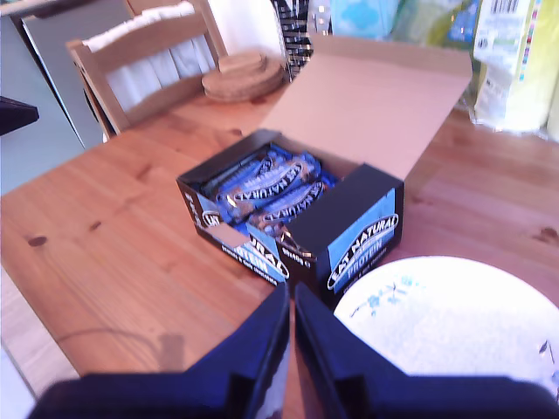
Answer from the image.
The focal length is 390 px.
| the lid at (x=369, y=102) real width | 15.3 centimetres |
